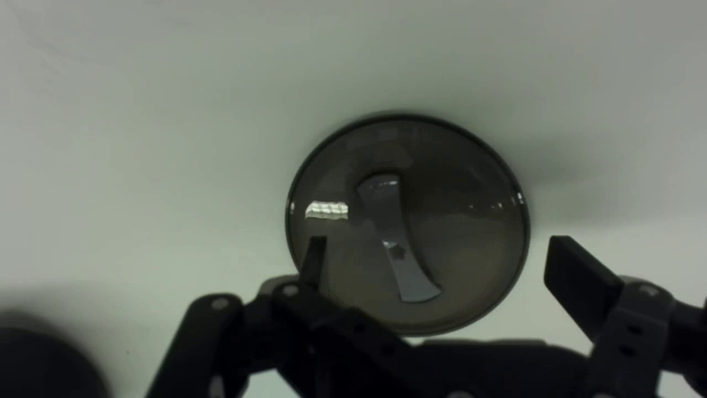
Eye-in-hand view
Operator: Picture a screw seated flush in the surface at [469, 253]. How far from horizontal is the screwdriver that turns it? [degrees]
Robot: 89
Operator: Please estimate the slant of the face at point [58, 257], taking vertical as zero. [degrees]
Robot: 90
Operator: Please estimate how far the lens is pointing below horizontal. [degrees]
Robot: 67
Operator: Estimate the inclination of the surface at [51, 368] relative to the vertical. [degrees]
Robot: 6
